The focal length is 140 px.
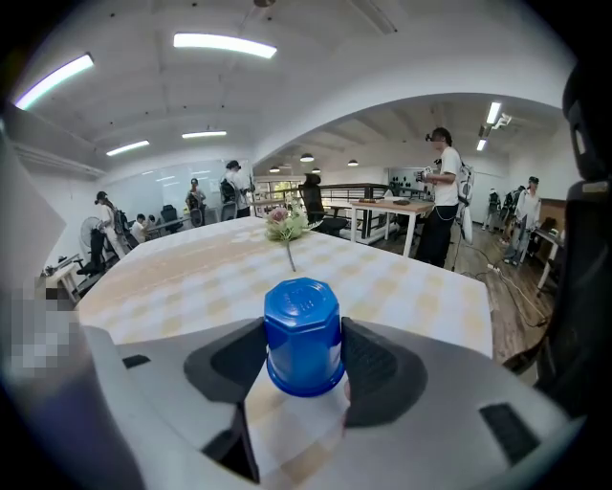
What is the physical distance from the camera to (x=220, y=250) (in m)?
0.398

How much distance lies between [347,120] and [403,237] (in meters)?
2.379

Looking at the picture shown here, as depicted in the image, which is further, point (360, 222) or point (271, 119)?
point (271, 119)

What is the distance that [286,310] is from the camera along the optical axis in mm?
93

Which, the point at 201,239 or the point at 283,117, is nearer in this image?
the point at 201,239

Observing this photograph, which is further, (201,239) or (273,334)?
(201,239)

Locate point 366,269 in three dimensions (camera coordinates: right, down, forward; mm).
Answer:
(114, 38, 255)

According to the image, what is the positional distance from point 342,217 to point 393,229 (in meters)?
1.388

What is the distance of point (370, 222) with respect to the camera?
2.221m

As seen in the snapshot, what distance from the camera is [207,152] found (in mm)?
3397

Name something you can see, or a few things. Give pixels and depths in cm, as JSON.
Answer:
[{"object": "upside-down blue cup", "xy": [303, 335], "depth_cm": 8.3}]

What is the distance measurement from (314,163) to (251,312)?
18.132 ft

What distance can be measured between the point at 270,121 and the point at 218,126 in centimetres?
164.7

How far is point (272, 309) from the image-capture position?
0.094 metres

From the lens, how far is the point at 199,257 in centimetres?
35.4

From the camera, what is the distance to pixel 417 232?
2.387 metres

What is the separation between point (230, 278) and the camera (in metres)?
0.252

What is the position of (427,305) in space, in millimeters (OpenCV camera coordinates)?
(165, 76, 153)
